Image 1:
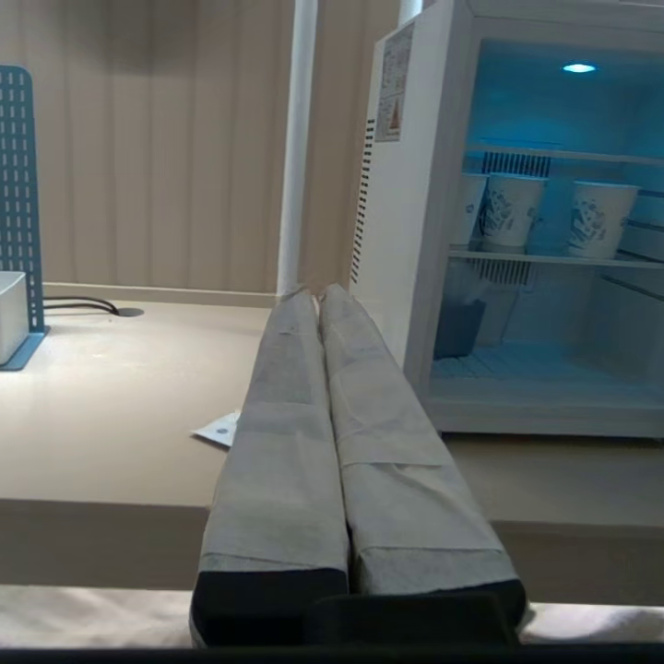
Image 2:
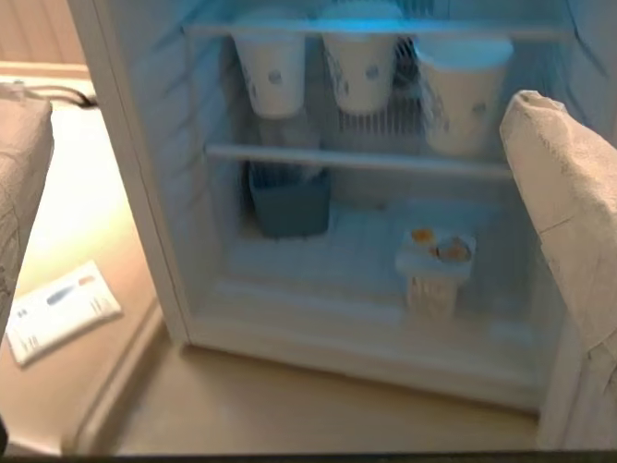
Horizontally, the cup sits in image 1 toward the right.
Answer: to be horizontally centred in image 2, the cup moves left.
